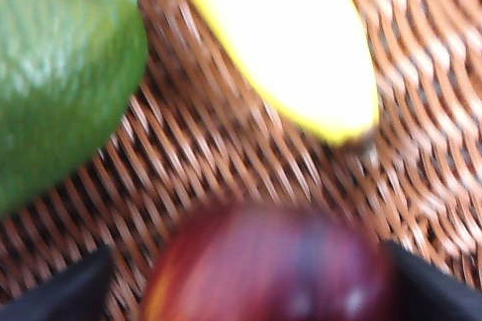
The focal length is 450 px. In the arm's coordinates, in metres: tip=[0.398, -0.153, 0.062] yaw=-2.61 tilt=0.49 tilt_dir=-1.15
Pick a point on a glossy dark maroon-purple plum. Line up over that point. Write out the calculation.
Glossy dark maroon-purple plum: at (266, 300)
Where the gripper would land: (253, 255)
Error right in the picture ≈ 0.001 m
Error up in the picture ≈ -0.005 m
Picture right, in the arm's axes = (cos(yaw), sin(yaw)) = (cos(-2.61), sin(-2.61)) = (-0.862, -0.507)
Picture up, in the arm's axes = (-sin(yaw), cos(yaw)) = (0.507, -0.862)
Move = error right × picture right + error up × picture up = 0.001 × (-0.862, -0.507) + (-0.005) × (0.507, -0.862) = (-0.003, 0.004) m
New position = tip + move = (0.398, -0.153) + (-0.003, 0.004) = (0.395, -0.149) m
Distance to move = √((-0.003)² + 0.004²) = 0.005 m
Lined up to begin with (within 0.02 m)? 0.005 < 0.02, so yes
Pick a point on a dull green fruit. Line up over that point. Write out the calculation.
Dull green fruit: at (19, 87)
Where the gripper would land: (253, 255)
Error right in the picture ≈ -0.052 m
Error up in the picture ≈ 0.038 m
Picture right, in the arm's axes = (cos(yaw), sin(yaw)) = (cos(-2.61), sin(-2.61)) = (-0.862, -0.507)
Picture up, in the arm's axes = (-sin(yaw), cos(yaw)) = (0.507, -0.862)
Move = error right × picture right + error up × picture up = -0.052 × (-0.862, -0.507) + 0.038 × (0.507, -0.862) = (0.064, -0.006) m
New position = tip + move = (0.398, -0.153) + (0.064, -0.006) = (0.462, -0.159) m
Distance to move = √(0.064² + (-0.006)²) = 0.064 m
Lined up to begin with (within 0.02 m)? 0.064 ≥ 0.02, so no
